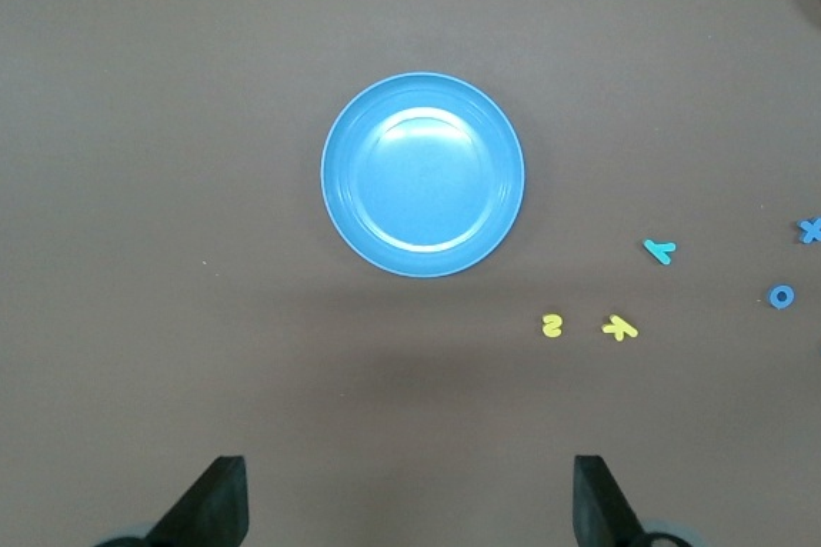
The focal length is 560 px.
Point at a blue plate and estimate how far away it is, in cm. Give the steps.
Pixel: (421, 156)
Edge pixels: (422, 73), (422, 276)
Span in pixels = 276 - 73 = 203 px
Real span ≈ 19.7 cm
Depth = focal length * real span / span in pixels = 560 * 19.7 / 203 = 54.3 cm
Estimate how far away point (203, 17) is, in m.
0.537
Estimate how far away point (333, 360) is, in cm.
59.7
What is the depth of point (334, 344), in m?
0.594
